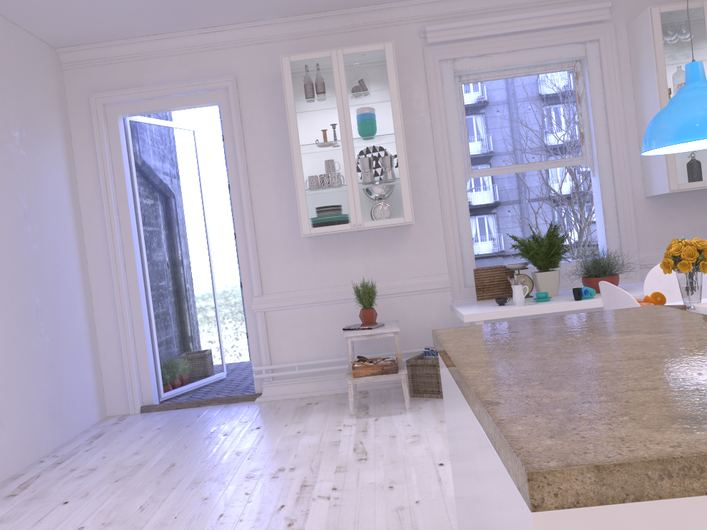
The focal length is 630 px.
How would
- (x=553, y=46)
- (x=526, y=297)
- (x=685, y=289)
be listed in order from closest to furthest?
1. (x=685, y=289)
2. (x=526, y=297)
3. (x=553, y=46)

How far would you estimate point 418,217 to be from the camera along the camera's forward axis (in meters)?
4.93

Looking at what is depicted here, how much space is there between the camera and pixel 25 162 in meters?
4.29

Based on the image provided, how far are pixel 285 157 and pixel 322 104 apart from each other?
61 centimetres

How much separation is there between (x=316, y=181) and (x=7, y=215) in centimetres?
203

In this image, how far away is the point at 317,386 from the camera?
4982mm

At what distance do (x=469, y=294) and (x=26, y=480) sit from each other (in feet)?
10.6

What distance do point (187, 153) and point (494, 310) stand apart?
3.37m

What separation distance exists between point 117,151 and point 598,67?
3.83 meters

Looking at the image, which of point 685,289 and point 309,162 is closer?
point 685,289

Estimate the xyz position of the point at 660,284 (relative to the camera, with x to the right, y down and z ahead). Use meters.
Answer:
(1.79, 0.12, 3.70)

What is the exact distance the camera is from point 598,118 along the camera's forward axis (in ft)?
16.1

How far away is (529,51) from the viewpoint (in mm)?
4901

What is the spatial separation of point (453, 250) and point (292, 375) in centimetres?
160

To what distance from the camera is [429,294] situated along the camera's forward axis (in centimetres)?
495

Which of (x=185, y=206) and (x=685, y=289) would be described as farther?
(x=185, y=206)

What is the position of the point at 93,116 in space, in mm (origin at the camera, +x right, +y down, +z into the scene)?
(-2045, -1165, 4953)

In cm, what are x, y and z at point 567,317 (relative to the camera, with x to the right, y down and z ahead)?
(60, 15, 178)

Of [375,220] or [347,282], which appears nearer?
[375,220]

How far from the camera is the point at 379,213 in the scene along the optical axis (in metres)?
4.55

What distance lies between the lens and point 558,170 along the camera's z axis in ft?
26.8

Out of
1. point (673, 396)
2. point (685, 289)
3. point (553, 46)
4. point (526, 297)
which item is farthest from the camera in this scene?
point (553, 46)

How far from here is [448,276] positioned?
4932 millimetres
